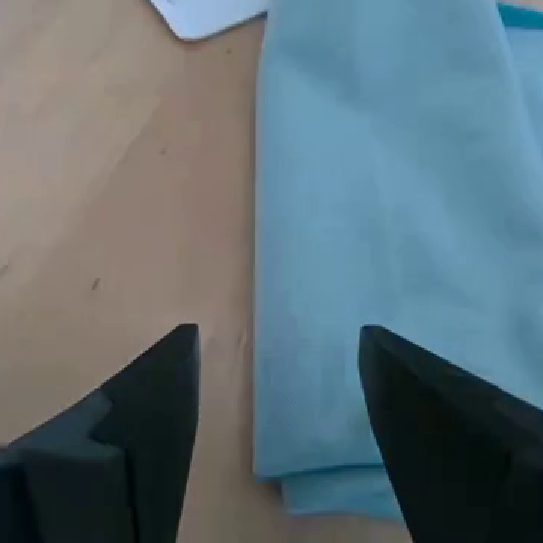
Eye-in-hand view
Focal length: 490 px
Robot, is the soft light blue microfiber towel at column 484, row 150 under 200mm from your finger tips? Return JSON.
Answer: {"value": true}
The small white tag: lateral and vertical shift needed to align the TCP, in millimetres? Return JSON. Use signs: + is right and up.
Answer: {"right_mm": -17, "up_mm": 78}
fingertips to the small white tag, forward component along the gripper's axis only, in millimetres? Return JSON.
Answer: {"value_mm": 99}
